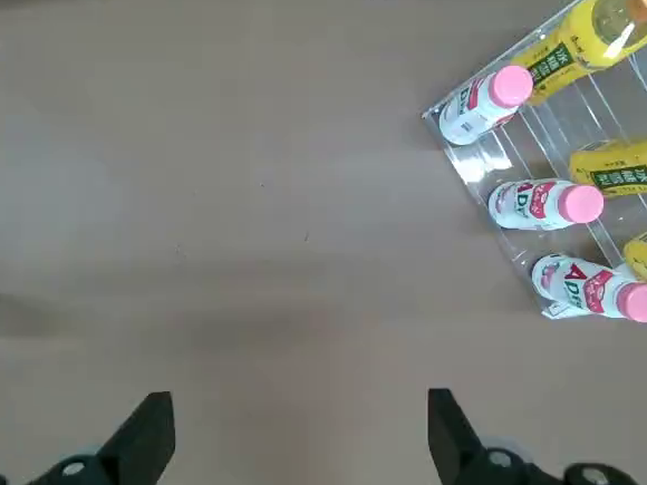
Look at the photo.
[INFO] the surface at (486, 442) distance from lens: 25.7 inches
[INFO] the surface at (356, 202) to the surface at (569, 318) straight line: 14.1 inches
[INFO] depth at the surface at (569, 318): 24.8 inches
